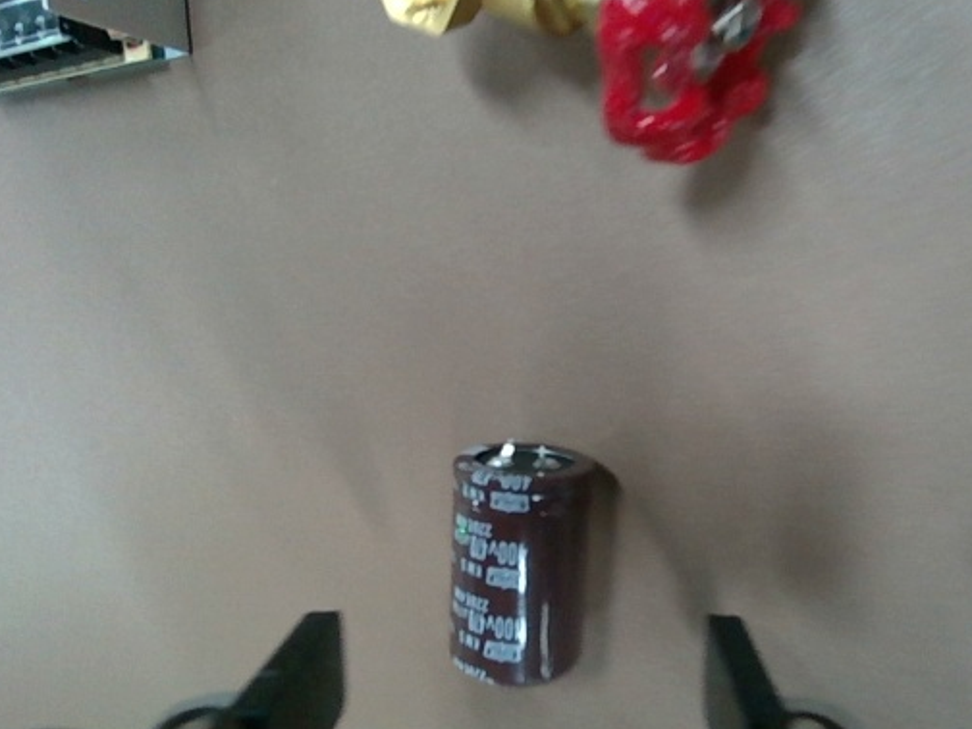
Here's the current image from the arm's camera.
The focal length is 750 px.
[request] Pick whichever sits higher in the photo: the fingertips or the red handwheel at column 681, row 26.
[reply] the red handwheel at column 681, row 26
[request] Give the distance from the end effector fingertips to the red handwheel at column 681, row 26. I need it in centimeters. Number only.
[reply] 13.0
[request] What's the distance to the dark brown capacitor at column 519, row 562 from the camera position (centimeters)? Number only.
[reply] 15.2
